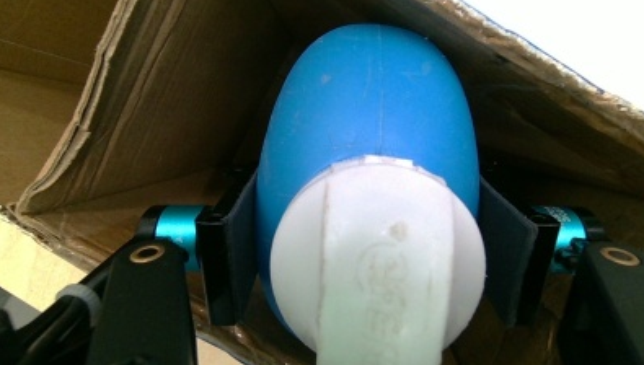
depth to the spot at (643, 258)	0.07 meters
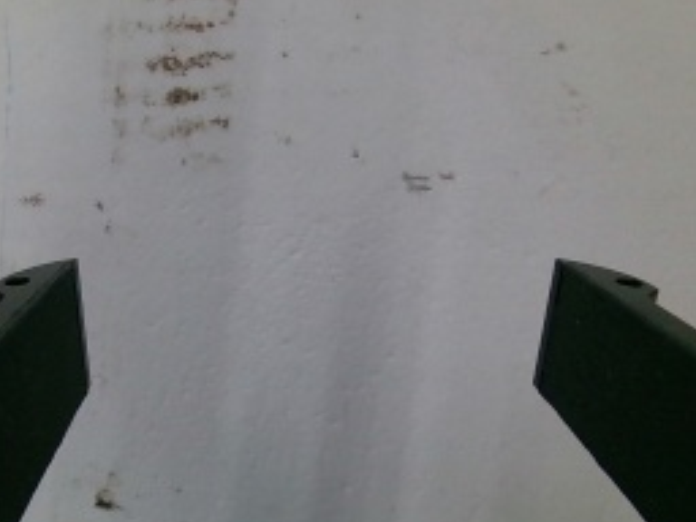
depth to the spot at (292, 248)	0.19 meters
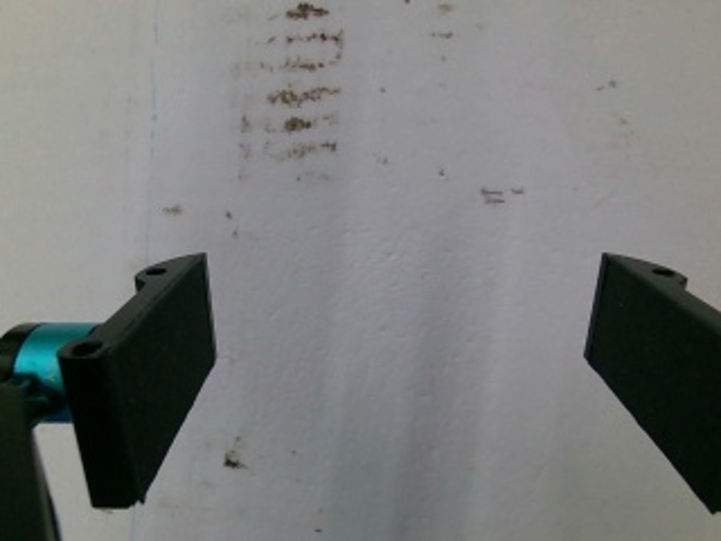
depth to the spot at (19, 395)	0.06 meters
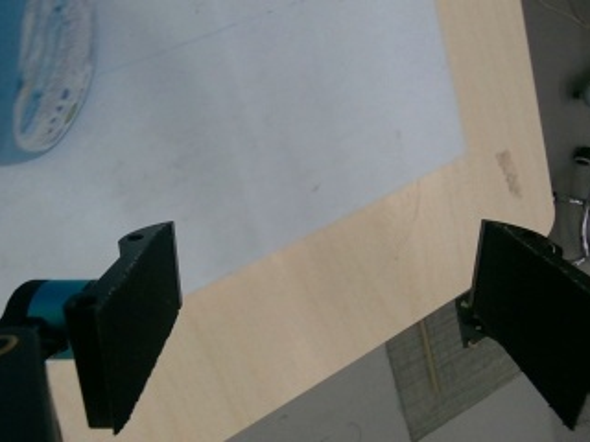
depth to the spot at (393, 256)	0.31 meters
